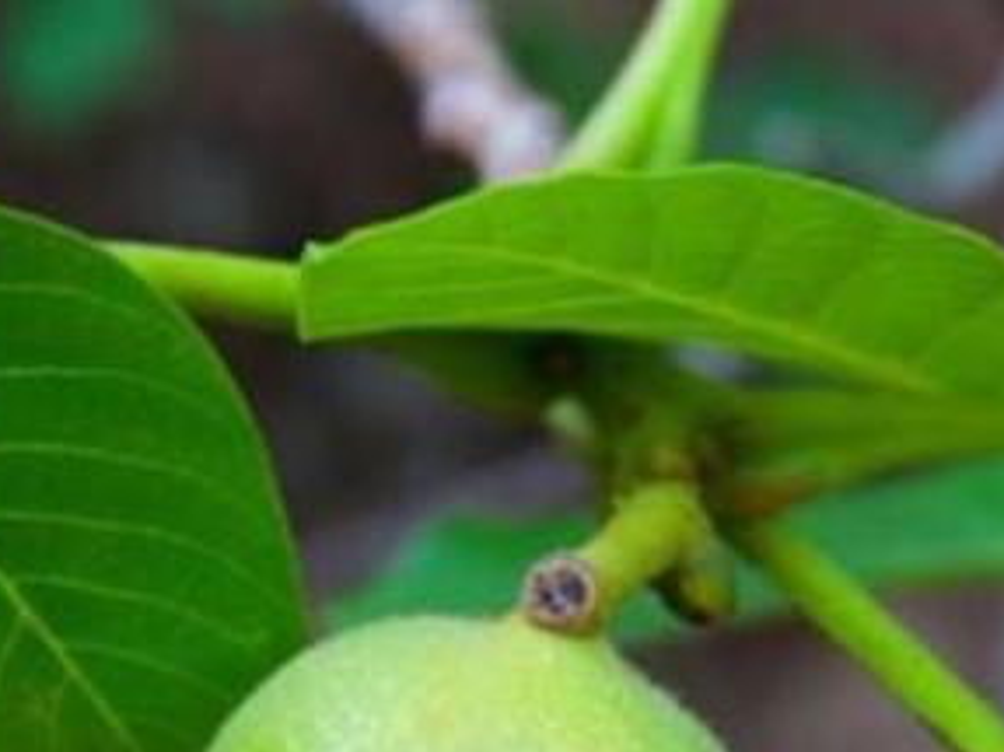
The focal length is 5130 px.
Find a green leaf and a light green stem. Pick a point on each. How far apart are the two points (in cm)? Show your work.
Green leaf: pixel (785, 295), depth ≈ 34.6 cm
Light green stem: pixel (617, 557), depth ≈ 36.3 cm
Gap in the image plane ≈ 2.0 cm
Depth gap = 36.3 − 34.6 = 1.7 cm
Total distance = √(gap in the image plane² + depth gap²) = √(2.0² + 1.7²) = 2.6 cm
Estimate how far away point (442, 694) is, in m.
0.337
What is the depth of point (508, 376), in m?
0.391
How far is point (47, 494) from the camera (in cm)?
34.9
